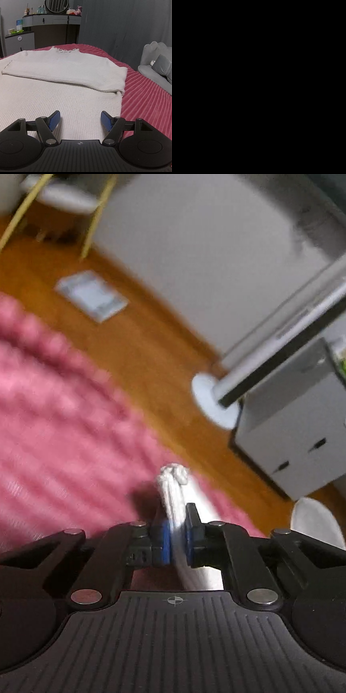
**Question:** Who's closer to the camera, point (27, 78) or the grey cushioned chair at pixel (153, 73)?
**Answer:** point (27, 78)

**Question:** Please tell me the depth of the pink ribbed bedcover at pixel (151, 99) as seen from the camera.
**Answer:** 25.7 cm

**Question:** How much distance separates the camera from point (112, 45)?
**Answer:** 116.2 cm

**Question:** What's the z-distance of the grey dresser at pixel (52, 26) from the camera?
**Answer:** 147.0 cm

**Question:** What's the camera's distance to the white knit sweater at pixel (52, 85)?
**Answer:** 23.8 cm

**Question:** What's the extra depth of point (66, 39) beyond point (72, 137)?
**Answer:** 168.0 cm

